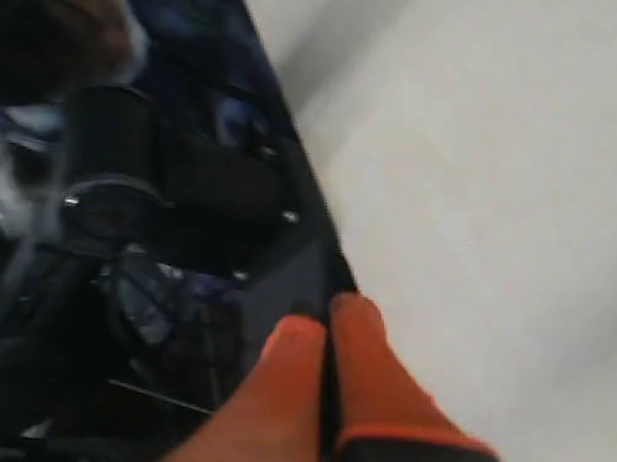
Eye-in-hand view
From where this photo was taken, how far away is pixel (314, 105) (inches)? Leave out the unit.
20.5
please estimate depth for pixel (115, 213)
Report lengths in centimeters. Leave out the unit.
40.1
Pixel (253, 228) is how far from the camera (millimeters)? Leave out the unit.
466
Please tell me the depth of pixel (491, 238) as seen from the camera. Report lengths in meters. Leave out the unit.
0.338
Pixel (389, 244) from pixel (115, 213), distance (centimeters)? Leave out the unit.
18.0
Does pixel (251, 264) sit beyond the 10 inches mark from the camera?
Yep.
